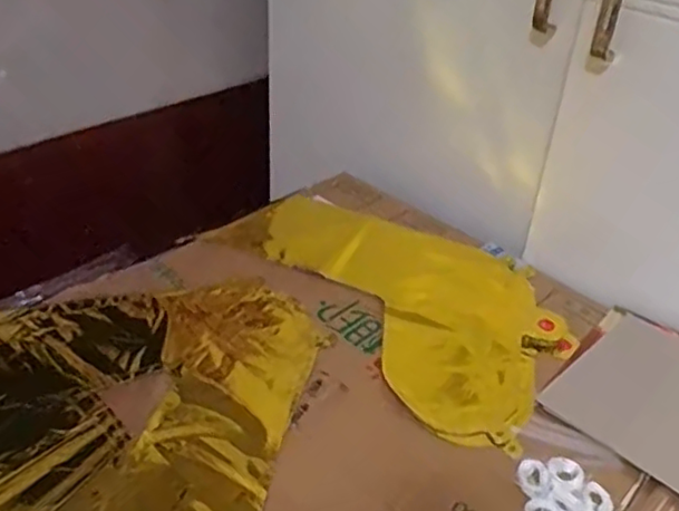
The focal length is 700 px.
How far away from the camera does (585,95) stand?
2.061ft

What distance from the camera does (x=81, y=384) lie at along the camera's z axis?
0.557 m

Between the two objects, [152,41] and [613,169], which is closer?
[613,169]

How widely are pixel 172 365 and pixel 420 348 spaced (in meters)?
0.212

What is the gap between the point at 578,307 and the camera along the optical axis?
2.236ft

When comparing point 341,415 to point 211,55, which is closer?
point 341,415

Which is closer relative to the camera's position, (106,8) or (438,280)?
(438,280)

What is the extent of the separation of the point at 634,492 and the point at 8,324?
1.726 ft

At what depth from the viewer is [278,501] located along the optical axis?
1.569 ft

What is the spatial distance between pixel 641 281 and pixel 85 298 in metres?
0.538

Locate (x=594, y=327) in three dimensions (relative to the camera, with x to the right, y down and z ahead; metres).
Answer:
(0.235, 0.066, 0.648)

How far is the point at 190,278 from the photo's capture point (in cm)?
67.5

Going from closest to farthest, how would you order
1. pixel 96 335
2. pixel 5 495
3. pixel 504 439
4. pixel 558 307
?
pixel 5 495, pixel 504 439, pixel 96 335, pixel 558 307

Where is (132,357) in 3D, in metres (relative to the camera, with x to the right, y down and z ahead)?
(-0.173, 0.085, 0.579)

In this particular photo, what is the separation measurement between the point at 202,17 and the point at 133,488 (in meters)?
0.893

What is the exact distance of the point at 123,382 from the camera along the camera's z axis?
0.560 meters

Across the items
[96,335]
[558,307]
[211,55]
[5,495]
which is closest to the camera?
[5,495]

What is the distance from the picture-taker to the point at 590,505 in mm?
484

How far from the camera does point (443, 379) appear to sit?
0.575 metres

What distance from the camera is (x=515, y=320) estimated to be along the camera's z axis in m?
0.640

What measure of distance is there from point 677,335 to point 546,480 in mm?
235

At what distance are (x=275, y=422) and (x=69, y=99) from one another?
697mm

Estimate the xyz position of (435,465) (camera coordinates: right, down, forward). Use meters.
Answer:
(0.070, 0.153, 0.512)
